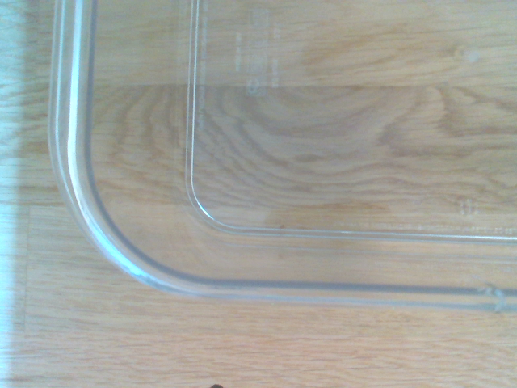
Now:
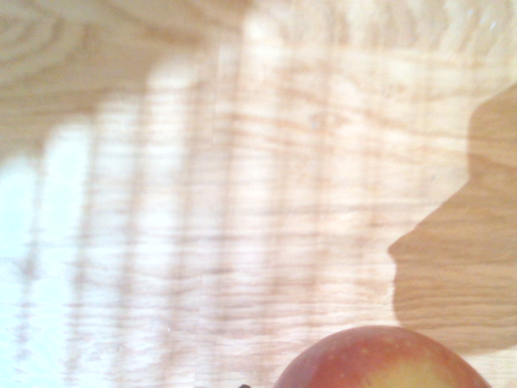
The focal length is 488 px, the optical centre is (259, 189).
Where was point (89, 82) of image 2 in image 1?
out of view
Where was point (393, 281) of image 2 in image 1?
out of view
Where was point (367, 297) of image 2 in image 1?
out of view
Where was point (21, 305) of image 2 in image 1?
out of view
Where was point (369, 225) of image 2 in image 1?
out of view
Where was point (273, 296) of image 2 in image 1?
out of view
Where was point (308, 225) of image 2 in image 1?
out of view
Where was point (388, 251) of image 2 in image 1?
out of view
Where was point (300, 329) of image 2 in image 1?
out of view
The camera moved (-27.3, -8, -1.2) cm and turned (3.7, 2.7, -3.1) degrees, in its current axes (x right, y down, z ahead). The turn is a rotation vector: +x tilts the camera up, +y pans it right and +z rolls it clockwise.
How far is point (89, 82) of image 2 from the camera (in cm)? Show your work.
Same point in image 1: out of view, so can't triangulate
Depth by eye ≈ 21.8 cm
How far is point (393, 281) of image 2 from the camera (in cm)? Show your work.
Same point in image 1: out of view, so can't triangulate
Depth by eye ≈ 21.6 cm
